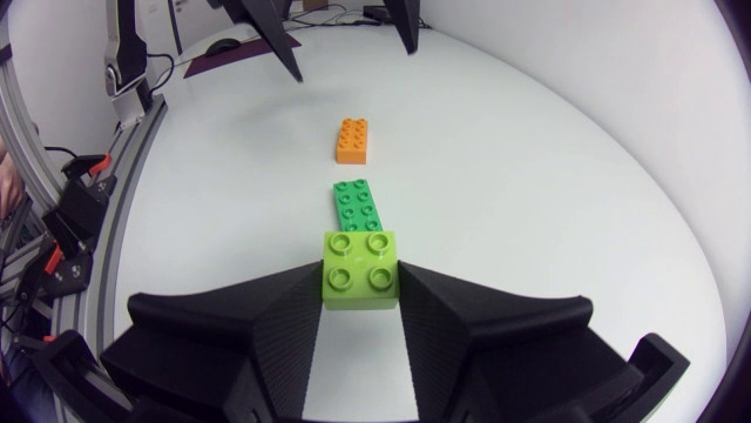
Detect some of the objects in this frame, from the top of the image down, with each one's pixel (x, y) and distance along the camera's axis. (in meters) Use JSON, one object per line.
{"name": "black computer mouse", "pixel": [223, 45], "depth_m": 0.666}
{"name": "dark red mouse pad", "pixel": [258, 47], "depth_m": 0.674}
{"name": "orange toy block", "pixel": [352, 141], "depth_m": 0.288}
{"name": "green toy block", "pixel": [356, 209], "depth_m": 0.228}
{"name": "green toy block", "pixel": [360, 268], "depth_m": 0.115}

